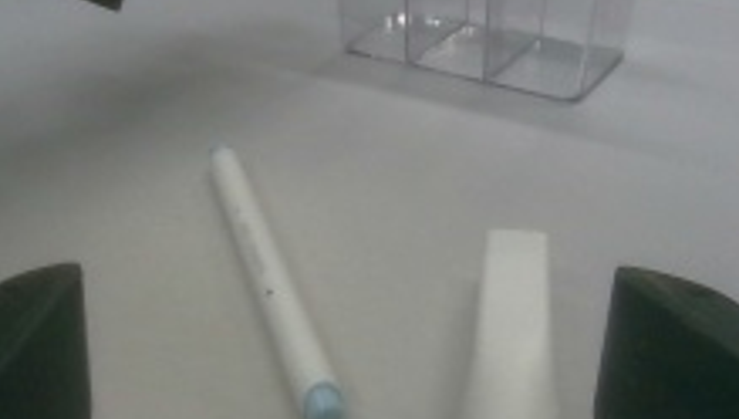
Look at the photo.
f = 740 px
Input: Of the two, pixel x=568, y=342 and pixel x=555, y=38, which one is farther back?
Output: Pixel x=555, y=38.
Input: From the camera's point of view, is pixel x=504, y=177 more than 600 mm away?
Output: No.
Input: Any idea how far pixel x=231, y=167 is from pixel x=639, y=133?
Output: 164 mm.
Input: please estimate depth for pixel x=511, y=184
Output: 288 mm.
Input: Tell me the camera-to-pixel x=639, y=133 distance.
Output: 312 mm.
